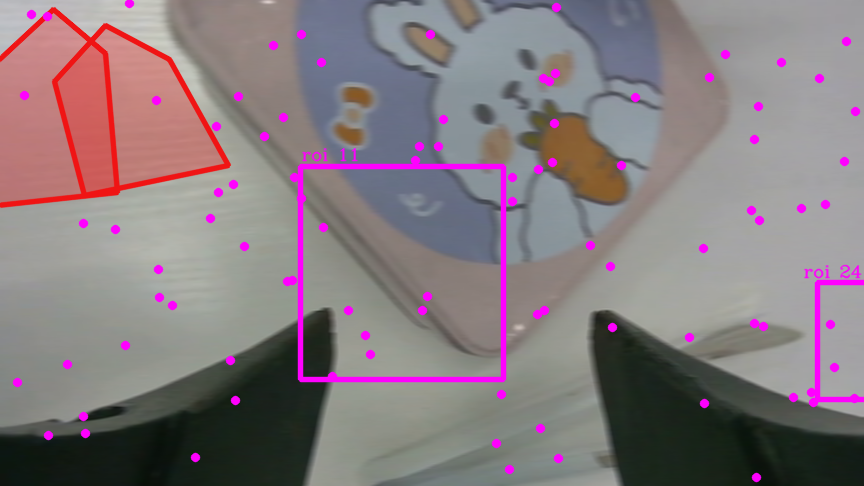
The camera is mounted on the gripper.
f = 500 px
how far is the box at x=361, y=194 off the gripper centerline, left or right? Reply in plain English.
0.037m to the left, approximately.
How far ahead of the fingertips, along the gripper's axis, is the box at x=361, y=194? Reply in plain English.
Roughly 0.055m.
